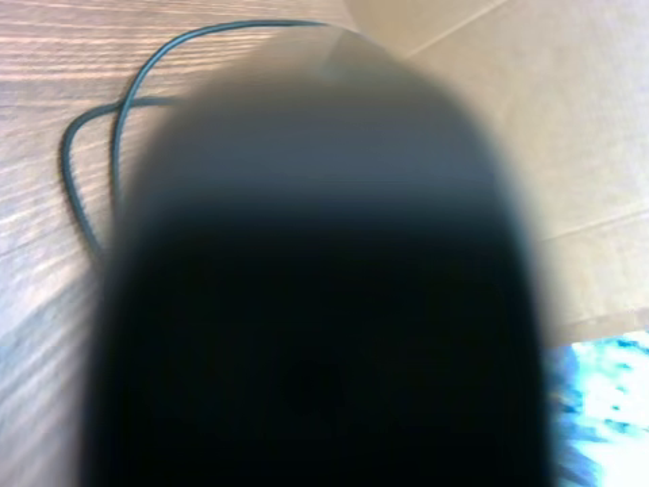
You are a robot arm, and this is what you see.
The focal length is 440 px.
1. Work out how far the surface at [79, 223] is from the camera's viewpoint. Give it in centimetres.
23.3 cm
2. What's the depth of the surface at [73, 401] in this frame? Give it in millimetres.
202 mm
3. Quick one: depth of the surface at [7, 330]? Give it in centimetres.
19.1 cm
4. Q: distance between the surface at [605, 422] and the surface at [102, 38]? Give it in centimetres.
108.0 cm
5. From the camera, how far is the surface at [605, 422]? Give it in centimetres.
90.4 cm
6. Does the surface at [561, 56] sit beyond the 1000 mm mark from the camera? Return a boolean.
False
